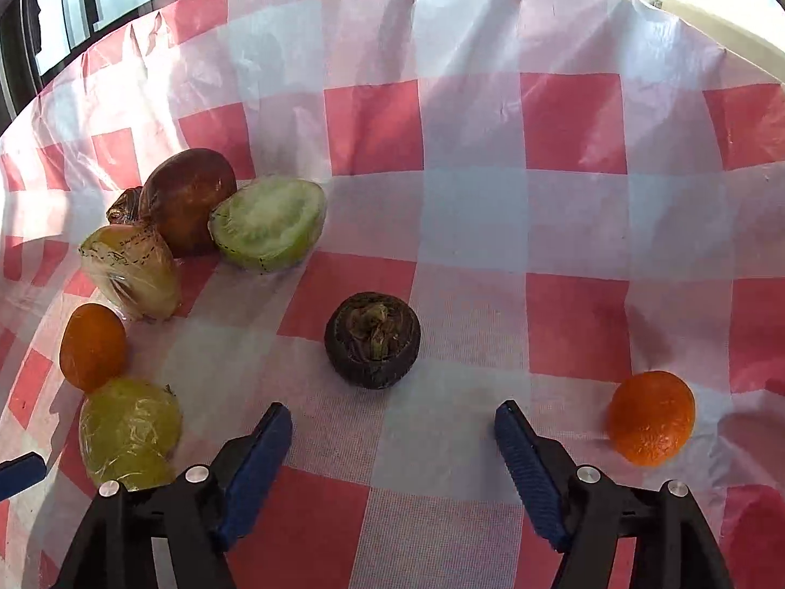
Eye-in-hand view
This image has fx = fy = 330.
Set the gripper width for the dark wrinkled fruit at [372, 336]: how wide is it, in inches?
1.4 inches
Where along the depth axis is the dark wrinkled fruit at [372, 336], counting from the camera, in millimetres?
120 millimetres
